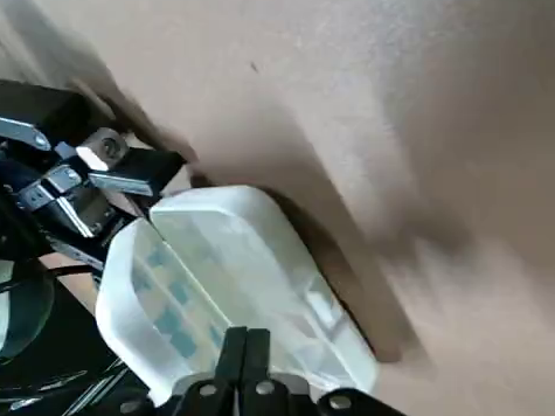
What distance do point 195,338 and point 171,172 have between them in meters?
0.067

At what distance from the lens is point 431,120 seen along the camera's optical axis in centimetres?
9.6

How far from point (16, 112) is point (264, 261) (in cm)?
12.4

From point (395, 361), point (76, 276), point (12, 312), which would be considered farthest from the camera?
point (76, 276)

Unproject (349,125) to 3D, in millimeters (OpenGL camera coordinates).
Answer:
(18, 21, -113)

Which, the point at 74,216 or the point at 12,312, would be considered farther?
the point at 12,312

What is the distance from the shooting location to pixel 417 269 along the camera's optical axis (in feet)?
0.442

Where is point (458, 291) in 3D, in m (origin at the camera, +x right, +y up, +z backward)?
(0.052, -0.024, -0.130)

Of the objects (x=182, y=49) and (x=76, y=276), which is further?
(x=76, y=276)

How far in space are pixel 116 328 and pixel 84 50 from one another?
0.111 metres

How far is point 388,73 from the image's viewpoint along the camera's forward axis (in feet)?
0.311

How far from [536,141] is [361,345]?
4.73 inches

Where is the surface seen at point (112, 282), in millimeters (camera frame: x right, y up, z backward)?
(-60, -27, -166)

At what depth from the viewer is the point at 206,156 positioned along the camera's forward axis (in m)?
0.174

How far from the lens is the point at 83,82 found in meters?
0.204

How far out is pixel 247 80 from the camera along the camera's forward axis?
5.00 inches

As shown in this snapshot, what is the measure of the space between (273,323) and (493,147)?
0.129 m

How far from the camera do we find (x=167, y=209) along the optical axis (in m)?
0.176

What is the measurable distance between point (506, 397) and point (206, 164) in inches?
5.27

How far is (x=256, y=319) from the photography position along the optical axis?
20.0 centimetres

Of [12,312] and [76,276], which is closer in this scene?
[12,312]

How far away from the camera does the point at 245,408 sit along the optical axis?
0.104m

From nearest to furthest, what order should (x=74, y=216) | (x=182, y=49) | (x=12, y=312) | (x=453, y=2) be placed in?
(x=453, y=2) < (x=182, y=49) < (x=74, y=216) < (x=12, y=312)
